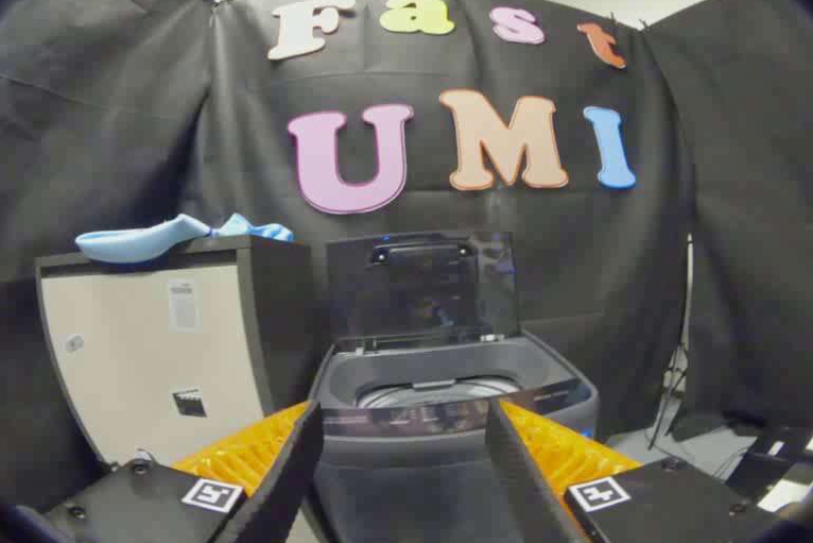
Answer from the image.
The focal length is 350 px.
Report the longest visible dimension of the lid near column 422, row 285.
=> 33.7 cm, roughly.
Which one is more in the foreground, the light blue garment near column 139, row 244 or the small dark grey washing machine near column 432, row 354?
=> Going with the light blue garment.
